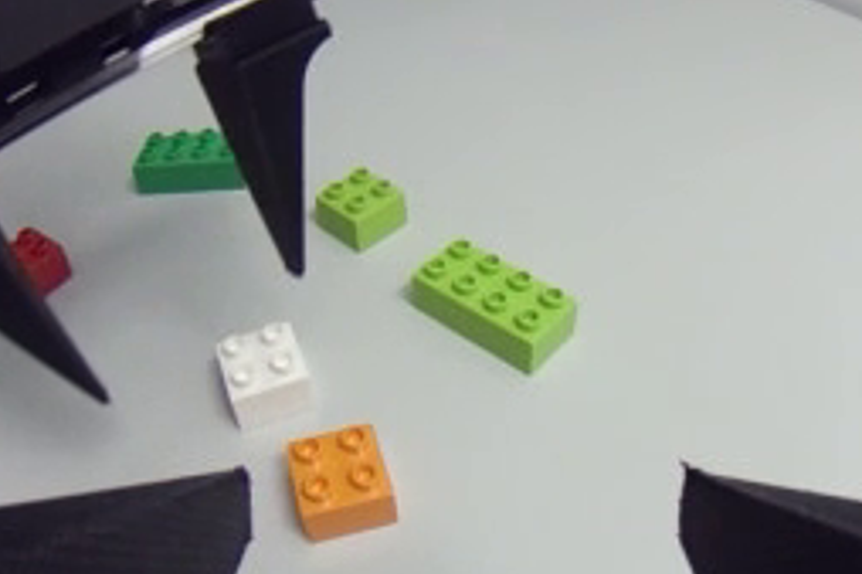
Prompt: in the frame, does the orange brick at (337, 467) sit left or right of the long lime eight-stud brick at (473, 290)? Format: JSON
Response: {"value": "left"}

Prompt: In the robot's view, is the long lime eight-stud brick at (473, 290) wider than 2 centimeters? Format: JSON
Response: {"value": true}

Prompt: Considering only the image's vertical axis, to reach the orange brick at (337, 467), which way does the long lime eight-stud brick at (473, 290) need to move? Format: JSON
Response: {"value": "down"}

Prompt: With the gripper camera view in mind, would the orange brick at (337, 467) be narrower than 1.4 centimeters? Format: JSON
Response: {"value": false}

